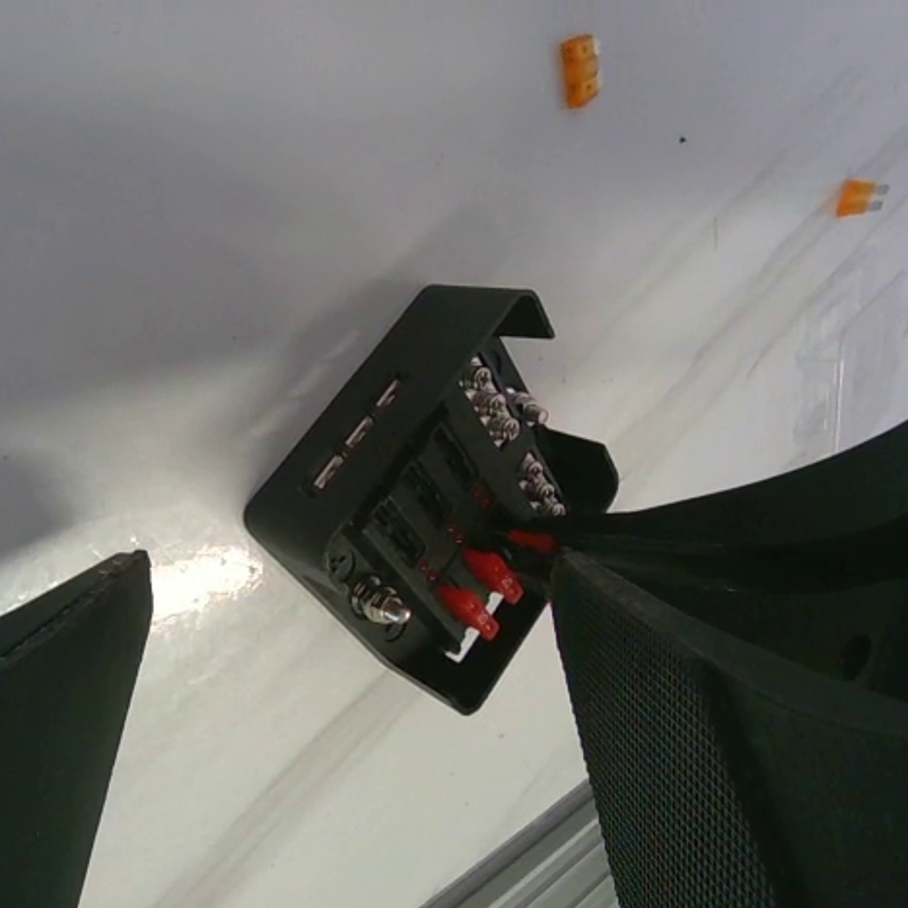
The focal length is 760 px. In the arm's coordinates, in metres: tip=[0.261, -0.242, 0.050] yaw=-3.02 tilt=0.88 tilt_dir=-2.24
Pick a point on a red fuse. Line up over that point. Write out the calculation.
Red fuse: pixel (487, 564)
Where the gripper would land: (199, 499)
Offset right in the image: about 0.069 m
Offset up in the image: about -0.027 m
Image right, in the arm's axes = (cos(yaw), sin(yaw)) = (cos(-3.02), sin(-3.02)) = (-0.993, -0.121)
Image up, in the arm's axes = (-sin(yaw), cos(yaw)) = (0.121, -0.993)
Move = offset right * image right + offset up * image up = 0.069 * (-0.993, -0.121) + (-0.027) * (0.121, -0.993) = (-0.072, 0.018) m
Goal = tip + move = (0.261, -0.242) + (-0.072, 0.018) = (0.189, -0.224) m
Distance to move = sqrt((-0.072)^2 + 0.018^2) = 0.074 m
Lined up to begin with (within 0.02 m)? 0.074 >= 0.02, so no
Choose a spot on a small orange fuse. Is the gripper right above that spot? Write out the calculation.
Small orange fuse: pixel (580, 53)
Where the gripper would land: (199, 499)
Offset right in the image: about 0.132 m
Offset up in the image: about 0.113 m
Image right, in the arm's axes = (cos(yaw), sin(yaw)) = (cos(-3.02), sin(-3.02)) = (-0.993, -0.121)
Image up, in the arm's axes = (-sin(yaw), cos(yaw)) = (0.121, -0.993)
Move = offset right * image right + offset up * image up = 0.132 * (-0.993, -0.121) + 0.113 * (0.121, -0.993) = (-0.117, -0.128) m
Goal = tip + move = (0.261, -0.242) + (-0.117, -0.128) = (0.144, -0.370) m
Distance to move = sqrt((-0.117)^2 + (-0.128)^2) = 0.173 m
Lined up (within 0.02 m)? 0.173 >= 0.02, so no
